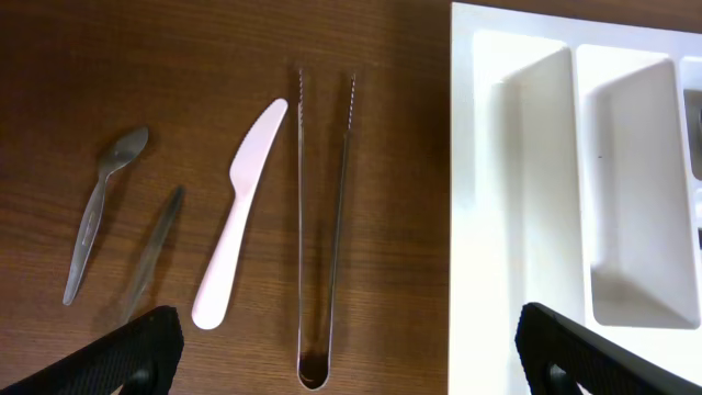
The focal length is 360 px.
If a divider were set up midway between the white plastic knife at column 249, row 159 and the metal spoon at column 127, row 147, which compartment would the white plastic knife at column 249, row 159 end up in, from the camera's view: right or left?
right
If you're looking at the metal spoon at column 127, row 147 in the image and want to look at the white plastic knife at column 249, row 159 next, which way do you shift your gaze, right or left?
right
